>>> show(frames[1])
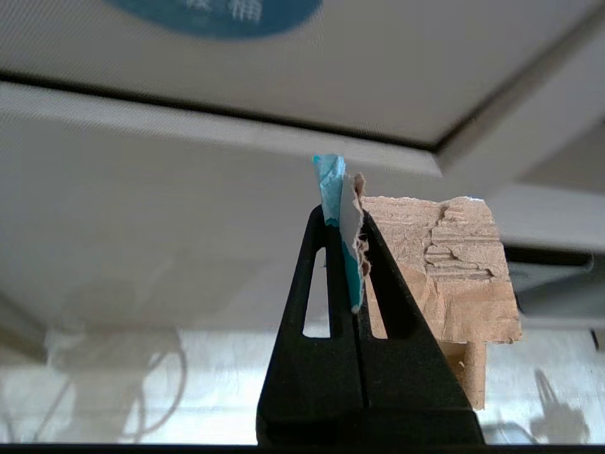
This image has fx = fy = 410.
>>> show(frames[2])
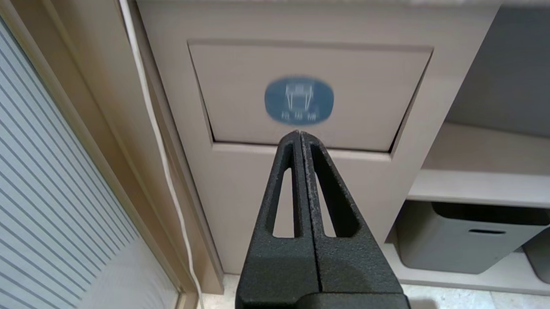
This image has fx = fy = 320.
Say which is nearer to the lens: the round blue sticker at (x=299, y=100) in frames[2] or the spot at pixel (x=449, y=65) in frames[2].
The spot at pixel (x=449, y=65) in frames[2]

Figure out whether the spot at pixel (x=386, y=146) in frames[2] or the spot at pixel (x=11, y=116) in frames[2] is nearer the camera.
The spot at pixel (x=11, y=116) in frames[2]

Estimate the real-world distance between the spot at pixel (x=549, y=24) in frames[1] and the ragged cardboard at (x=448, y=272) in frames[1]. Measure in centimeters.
11.5 cm

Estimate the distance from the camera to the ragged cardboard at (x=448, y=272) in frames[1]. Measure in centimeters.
12.1 cm

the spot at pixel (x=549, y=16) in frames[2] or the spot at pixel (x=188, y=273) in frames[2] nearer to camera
The spot at pixel (x=549, y=16) in frames[2]

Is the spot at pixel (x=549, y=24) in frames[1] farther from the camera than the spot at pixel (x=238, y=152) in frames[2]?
No

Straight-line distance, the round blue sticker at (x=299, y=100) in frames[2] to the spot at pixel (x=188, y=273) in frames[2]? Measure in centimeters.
57.8 cm

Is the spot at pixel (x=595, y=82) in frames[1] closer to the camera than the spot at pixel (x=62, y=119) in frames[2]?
Yes

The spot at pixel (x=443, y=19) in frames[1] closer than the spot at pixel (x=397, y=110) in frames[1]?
Yes

